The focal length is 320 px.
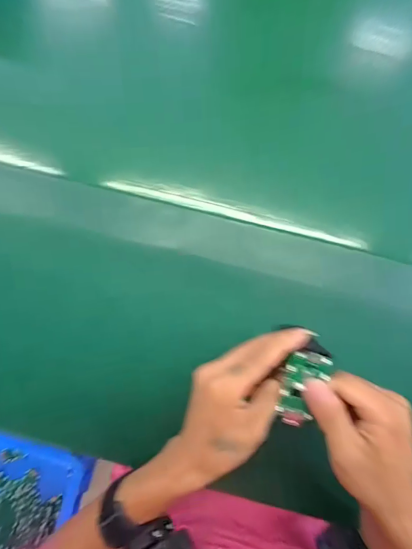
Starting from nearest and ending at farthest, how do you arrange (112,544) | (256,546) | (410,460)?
(410,460) < (112,544) < (256,546)

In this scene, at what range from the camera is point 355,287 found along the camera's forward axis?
365mm

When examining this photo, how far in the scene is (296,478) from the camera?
1.200 ft

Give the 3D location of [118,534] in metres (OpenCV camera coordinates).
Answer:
(-0.080, 0.238, 0.266)

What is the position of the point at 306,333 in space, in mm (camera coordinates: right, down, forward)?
(79, 49, 254)

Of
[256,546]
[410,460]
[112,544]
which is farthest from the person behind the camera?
[256,546]

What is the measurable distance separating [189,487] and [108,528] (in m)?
0.094

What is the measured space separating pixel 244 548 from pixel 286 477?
0.321ft

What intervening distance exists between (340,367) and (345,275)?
0.356ft

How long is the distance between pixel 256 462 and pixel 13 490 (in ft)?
1.758

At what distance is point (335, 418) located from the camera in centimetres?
24.2

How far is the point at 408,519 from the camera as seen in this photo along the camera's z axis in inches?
9.19

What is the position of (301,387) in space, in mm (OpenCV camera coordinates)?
(78, 93, 256)

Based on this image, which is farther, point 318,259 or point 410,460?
point 318,259

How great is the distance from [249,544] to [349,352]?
0.261 meters

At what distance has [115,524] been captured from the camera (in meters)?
0.266

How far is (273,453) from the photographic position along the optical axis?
0.385 m

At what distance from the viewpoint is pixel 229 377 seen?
24.7 centimetres

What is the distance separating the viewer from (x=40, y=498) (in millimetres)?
593

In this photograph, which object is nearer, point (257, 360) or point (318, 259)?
point (257, 360)

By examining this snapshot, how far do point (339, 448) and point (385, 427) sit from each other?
0.119 ft

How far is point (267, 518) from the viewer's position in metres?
0.375
